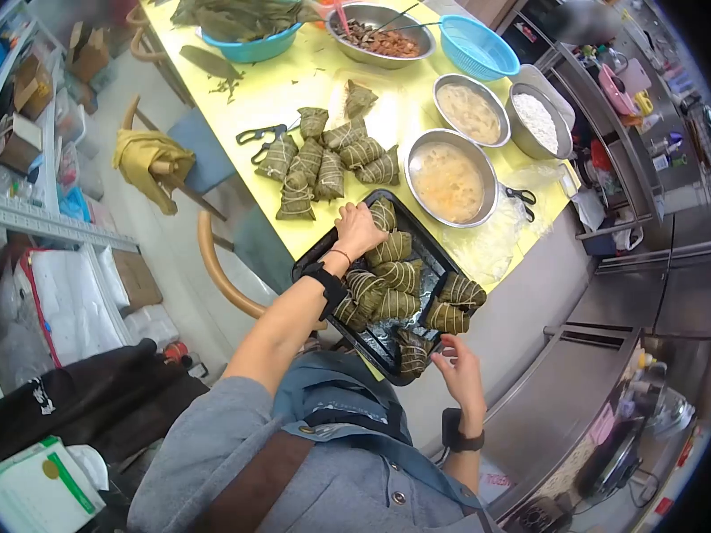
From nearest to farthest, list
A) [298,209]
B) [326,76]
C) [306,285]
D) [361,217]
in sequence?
[306,285], [361,217], [298,209], [326,76]

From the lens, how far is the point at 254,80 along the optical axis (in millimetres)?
576

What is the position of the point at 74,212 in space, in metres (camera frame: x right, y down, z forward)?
(-1.293, -0.256, 0.734)

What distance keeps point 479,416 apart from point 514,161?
28.41 inches

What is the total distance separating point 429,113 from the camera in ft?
2.09

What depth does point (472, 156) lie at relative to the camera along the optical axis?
610 mm

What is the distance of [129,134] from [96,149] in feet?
3.66

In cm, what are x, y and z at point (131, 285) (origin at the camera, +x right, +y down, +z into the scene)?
(-102.9, 9.1, 94.4)

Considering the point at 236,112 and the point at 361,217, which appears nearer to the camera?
the point at 361,217

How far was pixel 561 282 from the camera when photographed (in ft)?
4.67

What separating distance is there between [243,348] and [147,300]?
1221 millimetres

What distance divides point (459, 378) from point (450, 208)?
14.17 inches

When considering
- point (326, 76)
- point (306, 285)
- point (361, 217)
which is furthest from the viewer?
point (326, 76)

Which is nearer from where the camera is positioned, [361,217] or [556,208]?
[361,217]

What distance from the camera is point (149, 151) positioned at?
1.865 ft

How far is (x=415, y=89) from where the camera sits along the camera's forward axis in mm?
638

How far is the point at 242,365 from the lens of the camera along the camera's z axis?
0.840 feet

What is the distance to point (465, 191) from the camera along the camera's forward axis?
609 mm

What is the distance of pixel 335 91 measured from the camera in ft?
1.96

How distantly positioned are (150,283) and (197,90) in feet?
3.46

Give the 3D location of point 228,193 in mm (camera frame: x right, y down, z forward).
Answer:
(-629, -368, 1231)

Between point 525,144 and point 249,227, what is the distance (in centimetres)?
100.2
